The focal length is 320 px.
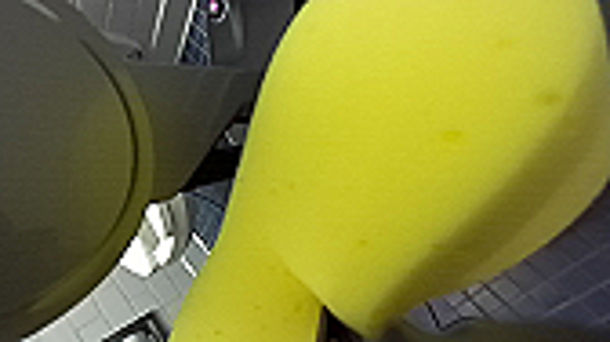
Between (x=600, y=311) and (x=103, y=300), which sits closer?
(x=600, y=311)

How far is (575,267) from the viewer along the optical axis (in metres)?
0.624

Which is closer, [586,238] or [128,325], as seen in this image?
[586,238]

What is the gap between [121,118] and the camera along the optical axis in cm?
12.6

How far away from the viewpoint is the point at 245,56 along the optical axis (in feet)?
1.942

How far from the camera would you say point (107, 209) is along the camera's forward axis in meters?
0.122

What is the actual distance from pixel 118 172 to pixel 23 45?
0.050 metres

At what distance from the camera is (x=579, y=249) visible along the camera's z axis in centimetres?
61.4

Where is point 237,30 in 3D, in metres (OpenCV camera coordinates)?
(-0.110, -0.270, 0.597)

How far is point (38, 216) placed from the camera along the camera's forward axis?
0.344 ft

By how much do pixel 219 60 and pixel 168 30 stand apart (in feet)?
1.731

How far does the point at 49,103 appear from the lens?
10.7 cm

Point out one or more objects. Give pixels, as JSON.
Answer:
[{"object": "yellow sponge", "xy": [408, 165]}]

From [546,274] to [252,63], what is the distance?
0.731 meters

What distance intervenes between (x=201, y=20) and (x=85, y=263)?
3.373 feet

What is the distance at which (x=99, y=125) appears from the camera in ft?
0.391

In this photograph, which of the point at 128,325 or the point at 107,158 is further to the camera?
the point at 128,325

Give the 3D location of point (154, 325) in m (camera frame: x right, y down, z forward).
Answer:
(-0.456, 0.487, 1.013)
